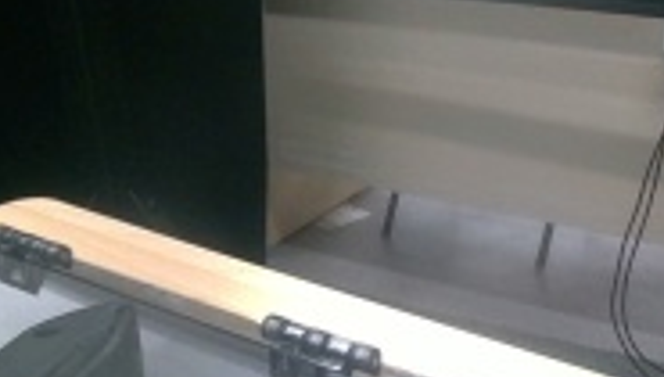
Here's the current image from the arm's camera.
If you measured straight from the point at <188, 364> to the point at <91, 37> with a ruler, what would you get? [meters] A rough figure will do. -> 1.33 meters
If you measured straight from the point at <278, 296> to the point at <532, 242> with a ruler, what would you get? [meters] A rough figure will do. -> 1.58 meters
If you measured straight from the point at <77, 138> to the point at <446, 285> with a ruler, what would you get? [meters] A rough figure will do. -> 0.83 meters
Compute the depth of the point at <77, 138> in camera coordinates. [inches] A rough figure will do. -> 60 inches
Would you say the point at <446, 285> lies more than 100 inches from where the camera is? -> No
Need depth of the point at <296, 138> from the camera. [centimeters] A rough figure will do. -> 176 centimeters
